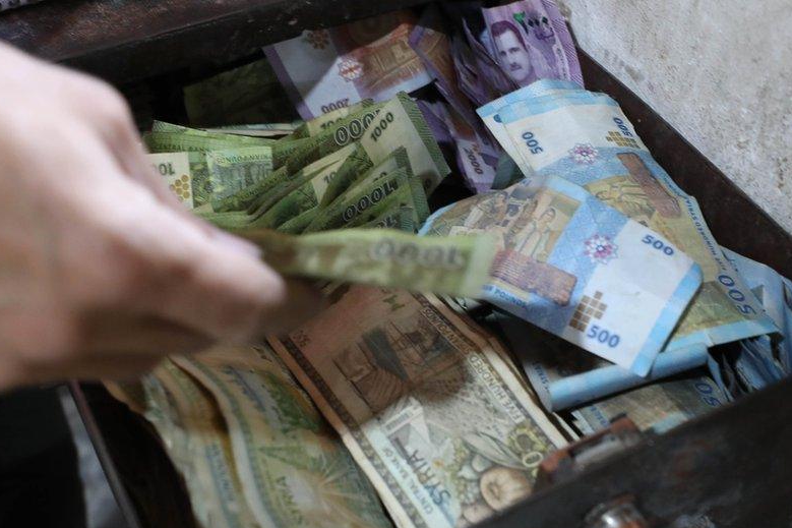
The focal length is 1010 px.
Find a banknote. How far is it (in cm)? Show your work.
Location: (422, 408)
Opposite edges: (324, 310), (518, 500)
Size in the image = √((518 - 324)² + (500 - 310)²) = 272 px
True size ≈ 11.2 cm
Depth = focal length · true size / size in the image = 1010 · 11.2 / 272 = 41.6 cm
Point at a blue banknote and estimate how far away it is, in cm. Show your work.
Location: (636, 194)
Opposite edges: (539, 97), (758, 335)
Size in the image = √((758 - 539)² + (335 - 97)²) = 323 px
True size ≈ 14.8 cm
Depth = focal length · true size / size in the image = 1010 · 14.8 / 323 = 46.3 cm
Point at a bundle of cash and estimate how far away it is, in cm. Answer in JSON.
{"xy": [260, 458], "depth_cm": 37.9}
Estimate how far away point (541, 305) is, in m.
0.416
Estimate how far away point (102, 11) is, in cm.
47.3
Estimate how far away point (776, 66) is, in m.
0.406
